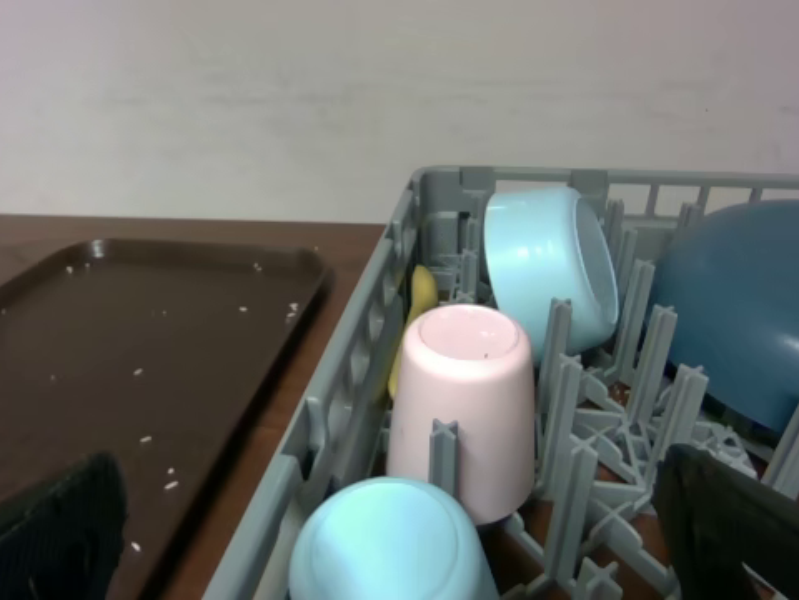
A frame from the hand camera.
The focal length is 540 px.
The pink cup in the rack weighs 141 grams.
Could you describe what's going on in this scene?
A grey dish rack holds a pink cup, light blue cups or bowls and a larger blue bowl, with something yellow tucked along its side. To the left, a dark brown tray scattered with small pale bits sits on a brown surface. A plain pale wall is behind them, and dark gripper fingers show at the lower edges.
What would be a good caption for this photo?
Pastel dishes in a grey rack beside a dark tray dotted with crumbs.
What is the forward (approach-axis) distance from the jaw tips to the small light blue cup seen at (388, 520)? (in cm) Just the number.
4.7
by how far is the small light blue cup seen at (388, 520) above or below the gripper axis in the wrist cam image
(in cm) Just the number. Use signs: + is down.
5.6
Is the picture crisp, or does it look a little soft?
A little soft
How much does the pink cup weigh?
141 grams
